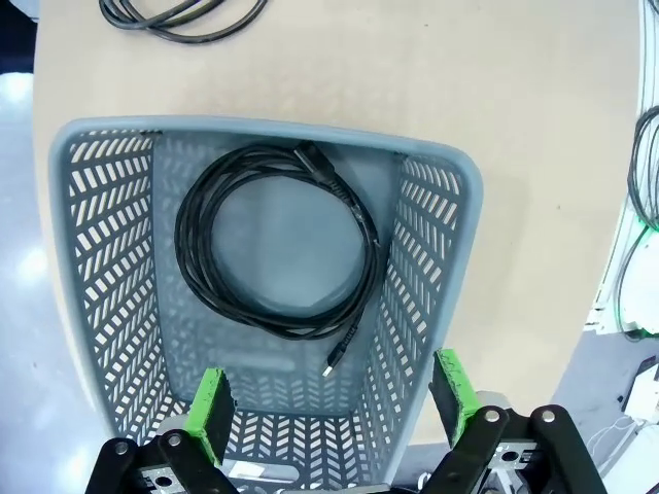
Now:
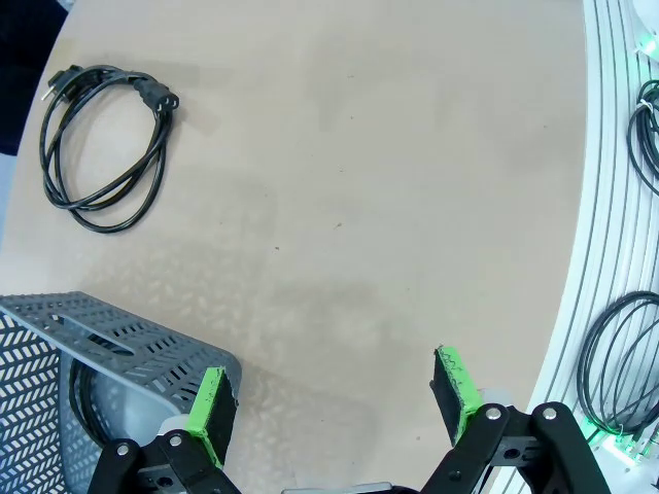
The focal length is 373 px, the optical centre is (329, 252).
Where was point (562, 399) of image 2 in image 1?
[618, 195]
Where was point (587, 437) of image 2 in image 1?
[639, 233]
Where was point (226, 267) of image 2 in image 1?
[373, 52]
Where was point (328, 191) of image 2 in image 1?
out of view
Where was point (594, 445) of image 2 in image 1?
[645, 241]
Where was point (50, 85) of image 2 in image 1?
out of view
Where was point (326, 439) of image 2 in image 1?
[487, 223]
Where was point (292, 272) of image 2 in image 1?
[443, 52]
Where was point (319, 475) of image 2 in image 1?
[480, 266]
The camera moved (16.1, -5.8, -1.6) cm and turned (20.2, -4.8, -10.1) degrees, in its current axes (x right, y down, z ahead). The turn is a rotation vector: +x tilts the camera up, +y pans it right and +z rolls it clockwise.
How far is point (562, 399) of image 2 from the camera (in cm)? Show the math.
Match in image 1: (618, 195)
Lens distortion: too large to triangulate
Depth ~ 42.8 cm
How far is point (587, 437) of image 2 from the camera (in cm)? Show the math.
Match in image 1: (639, 233)
Lens distortion: too large to triangulate
Depth ~ 41.7 cm
